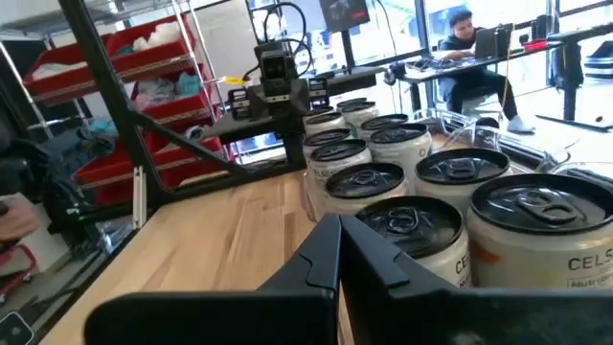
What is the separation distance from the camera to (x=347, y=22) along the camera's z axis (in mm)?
1357

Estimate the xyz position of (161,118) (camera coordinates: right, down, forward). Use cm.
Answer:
(-119.4, -43.3, 243.4)

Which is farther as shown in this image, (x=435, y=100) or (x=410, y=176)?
(x=435, y=100)

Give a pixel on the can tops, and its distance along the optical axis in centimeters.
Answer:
(408, 224), 15.4 centimeters

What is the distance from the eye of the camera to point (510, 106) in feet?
10.31

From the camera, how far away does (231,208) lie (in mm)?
654

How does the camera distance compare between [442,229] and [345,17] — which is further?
[345,17]

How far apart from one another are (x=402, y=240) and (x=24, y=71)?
10.878 feet

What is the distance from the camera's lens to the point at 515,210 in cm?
14.5

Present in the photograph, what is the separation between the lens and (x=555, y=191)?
15.1 cm

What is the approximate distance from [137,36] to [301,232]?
2.71m

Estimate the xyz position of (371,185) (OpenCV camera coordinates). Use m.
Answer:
(0.038, 0.008, 0.205)

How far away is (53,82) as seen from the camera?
2243 millimetres

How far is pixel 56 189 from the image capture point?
766 mm

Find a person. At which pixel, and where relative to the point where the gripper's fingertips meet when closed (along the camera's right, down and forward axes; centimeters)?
(465, 39), offset (143.2, -129.1, 283.4)

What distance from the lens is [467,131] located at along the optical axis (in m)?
0.49

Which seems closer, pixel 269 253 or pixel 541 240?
pixel 541 240

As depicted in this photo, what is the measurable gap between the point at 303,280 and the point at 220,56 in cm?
316.4

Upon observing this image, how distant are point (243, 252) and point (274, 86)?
0.960 feet
